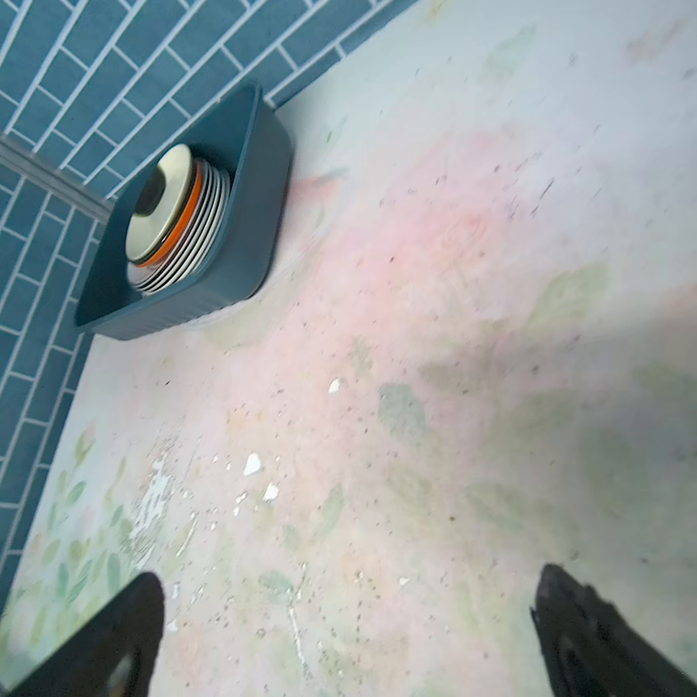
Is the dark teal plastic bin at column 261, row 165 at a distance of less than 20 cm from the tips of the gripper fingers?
No.
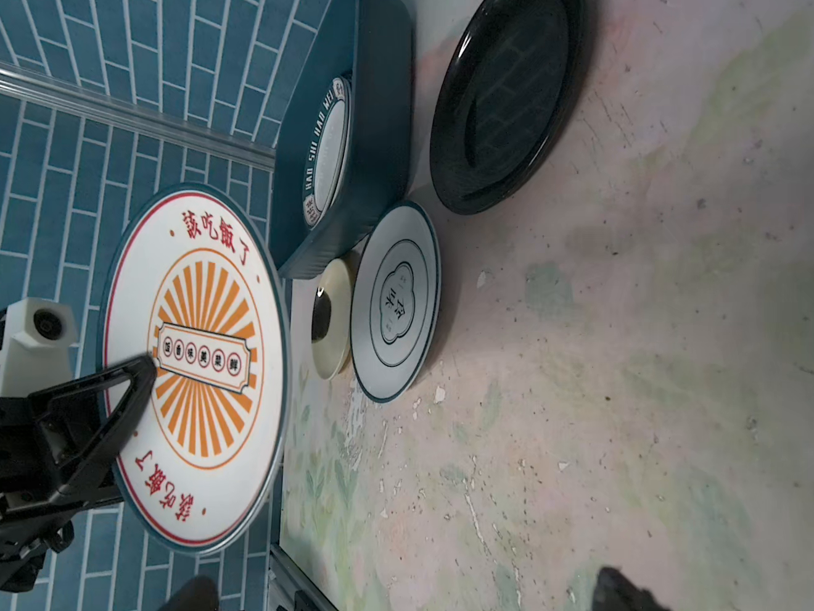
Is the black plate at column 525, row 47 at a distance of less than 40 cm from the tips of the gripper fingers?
Yes.
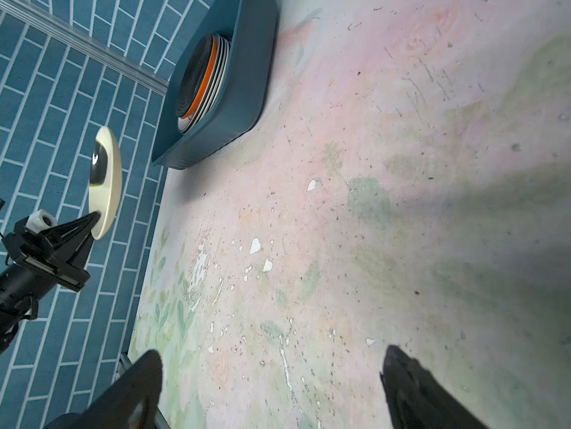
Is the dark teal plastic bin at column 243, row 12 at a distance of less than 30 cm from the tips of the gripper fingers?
No.
